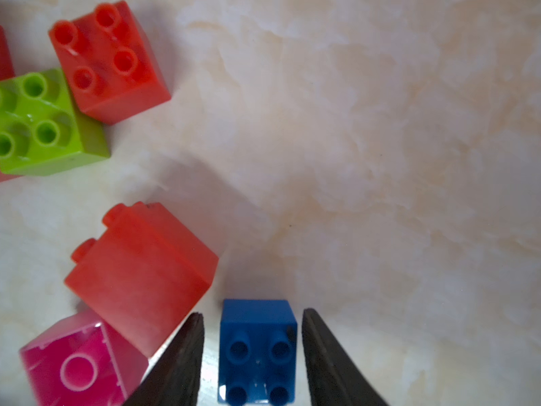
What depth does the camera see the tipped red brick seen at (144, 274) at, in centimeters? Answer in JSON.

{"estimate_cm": 7.7}

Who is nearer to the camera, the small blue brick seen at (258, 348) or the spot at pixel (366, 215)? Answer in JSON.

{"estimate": "small blue brick seen at (258, 348)"}

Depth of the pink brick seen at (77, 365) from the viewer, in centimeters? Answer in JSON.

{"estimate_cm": 8.6}

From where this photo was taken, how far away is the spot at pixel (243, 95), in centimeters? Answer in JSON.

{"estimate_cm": 10.9}

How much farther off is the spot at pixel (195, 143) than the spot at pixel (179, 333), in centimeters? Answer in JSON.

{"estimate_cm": 2.6}

